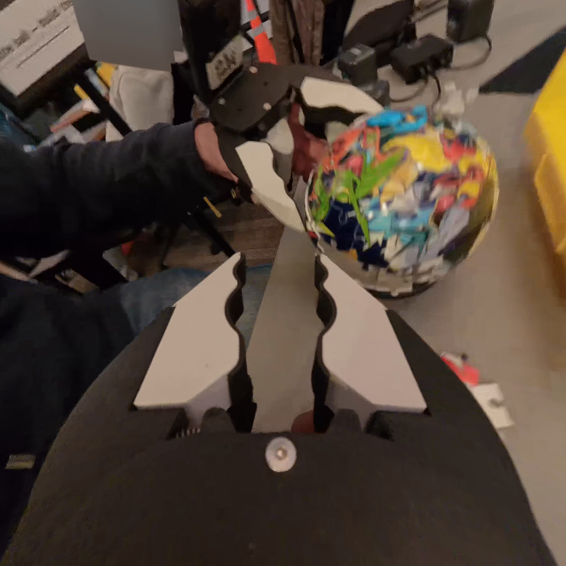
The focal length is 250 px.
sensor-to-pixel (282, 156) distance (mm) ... 247
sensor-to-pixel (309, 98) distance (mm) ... 216
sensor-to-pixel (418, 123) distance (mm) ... 142
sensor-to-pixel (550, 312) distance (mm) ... 179
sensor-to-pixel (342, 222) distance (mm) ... 157
